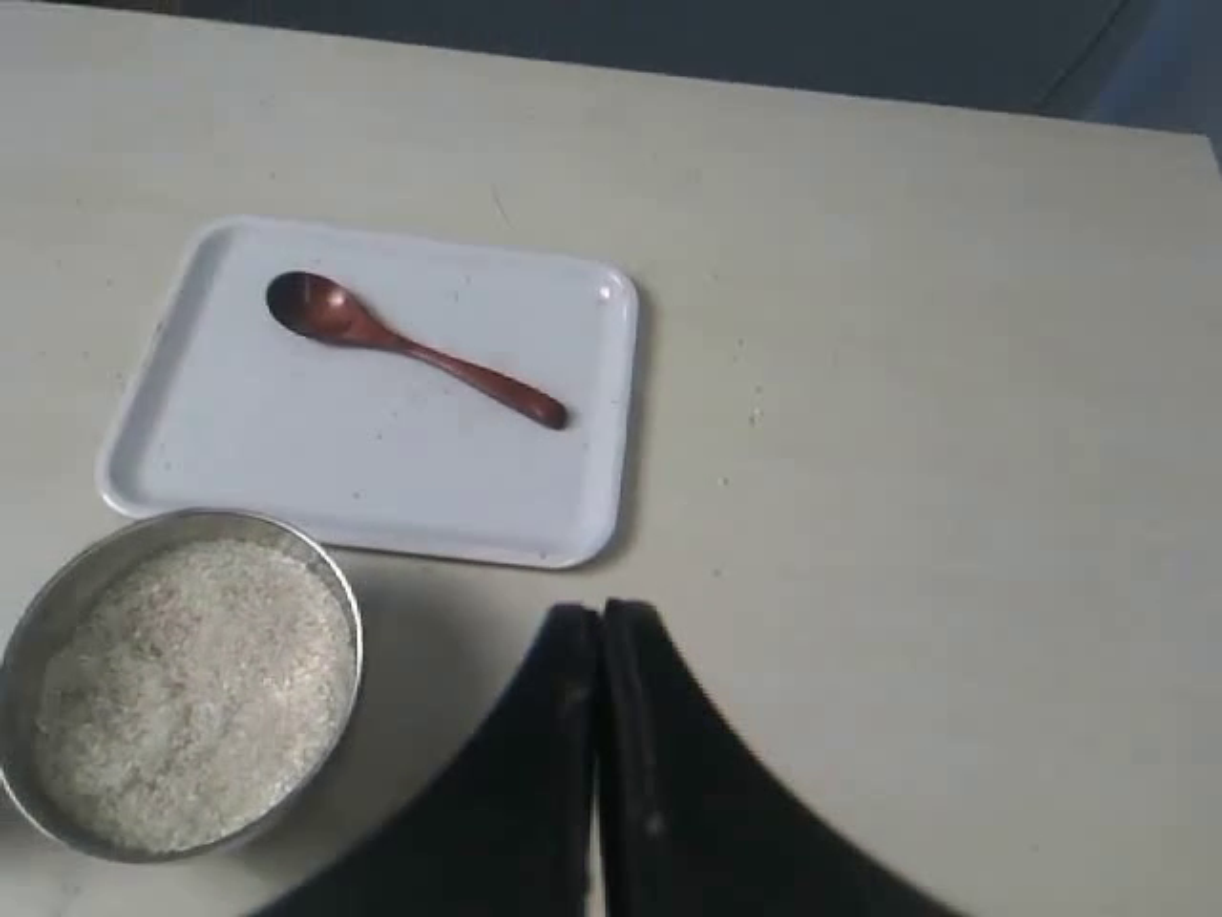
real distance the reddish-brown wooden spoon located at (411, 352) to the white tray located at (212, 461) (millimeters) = 115
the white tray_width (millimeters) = 259
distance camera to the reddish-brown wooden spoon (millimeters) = 517
